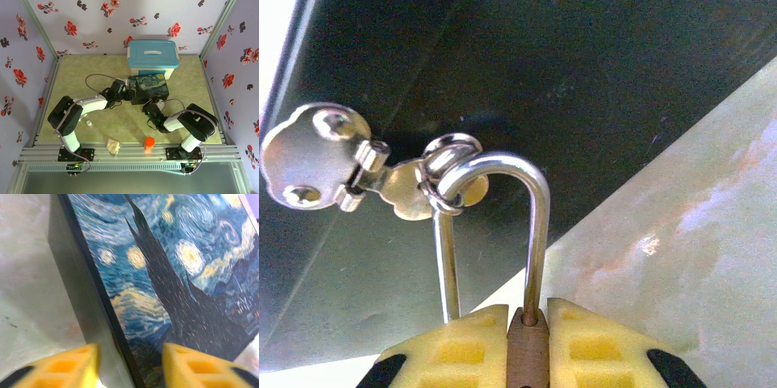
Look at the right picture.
How far do the arm's fingertips sit from the padlock at (527,356) in centimeters? Answer in JSON.
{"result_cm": 2.1}

To line the hand up with the metal hasp at (320,158), how far left or right, and how far up or down in centimeters? Answer in JSON. Positive means right and down.
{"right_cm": -3.9, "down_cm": -5.4}

camera to the metal hasp at (320,158) distance pls
Answer in centimeters. Answer in JSON.
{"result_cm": 5.9}

